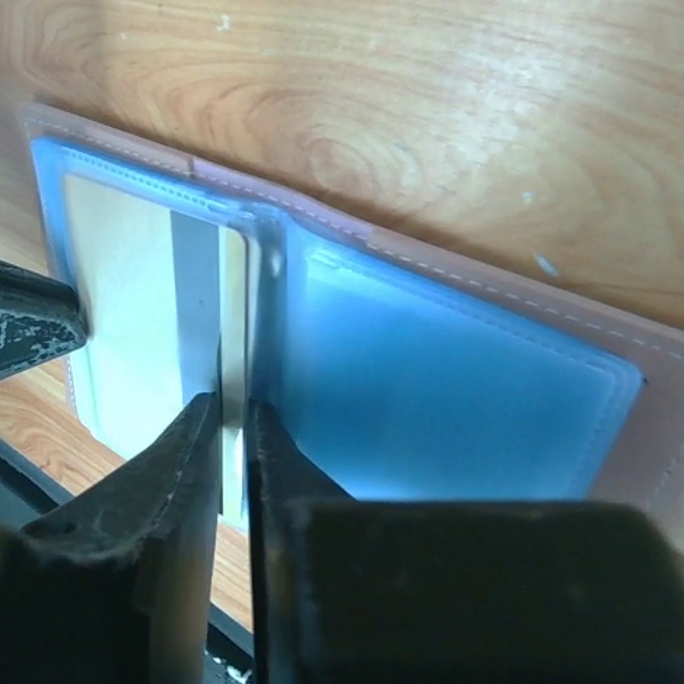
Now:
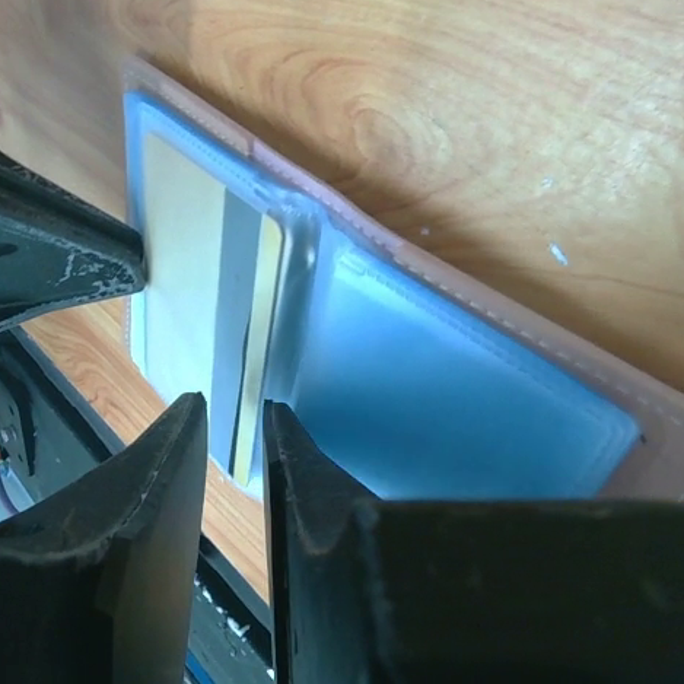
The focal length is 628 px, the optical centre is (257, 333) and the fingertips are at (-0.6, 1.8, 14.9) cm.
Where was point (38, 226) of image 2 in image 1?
out of view
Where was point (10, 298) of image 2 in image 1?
out of view
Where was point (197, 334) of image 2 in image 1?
[157, 374]
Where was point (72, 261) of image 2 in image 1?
[5, 329]
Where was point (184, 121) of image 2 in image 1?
[108, 155]
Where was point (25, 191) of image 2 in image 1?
out of view
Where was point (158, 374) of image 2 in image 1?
[112, 428]
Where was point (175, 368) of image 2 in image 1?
[135, 415]
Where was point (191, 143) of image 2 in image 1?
[122, 175]
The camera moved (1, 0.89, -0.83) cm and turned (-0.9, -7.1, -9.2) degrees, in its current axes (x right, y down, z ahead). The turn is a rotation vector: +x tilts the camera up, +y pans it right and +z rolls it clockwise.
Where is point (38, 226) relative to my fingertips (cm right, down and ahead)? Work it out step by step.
In image 1: out of view, so can't triangulate
Depth by eye ~ 15.5 cm
Right of the camera = (x - centre x) * depth / focal length = (38 - 257) * 15.5 / 628 = -5.4 cm
Down from the camera = (y - centre y) * depth / focal length = (226 - 333) * 15.5 / 628 = -2.6 cm
From the fingertips = (right, down, depth) - fingertips = (-5.4, -2.6, 15.5) - (-0.6, 1.8, 14.9) = (-4.8, -4.4, 0.6) cm
If I closed now, would that point be between the fingertips? no
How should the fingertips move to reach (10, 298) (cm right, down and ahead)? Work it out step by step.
In image 1: out of view, so can't triangulate
Depth by eye ~ 17.3 cm
Right of the camera = (x - centre x) * depth / focal length = (10 - 257) * 17.3 / 628 = -6.8 cm
Down from the camera = (y - centre y) * depth / focal length = (298 - 333) * 17.3 / 628 = -1.0 cm
From the fingertips = (right, down, depth) - fingertips = (-6.8, -1.0, 17.3) - (-0.6, 1.8, 14.9) = (-6.2, -2.8, 2.4) cm
If I closed now, would that point be between the fingertips? no
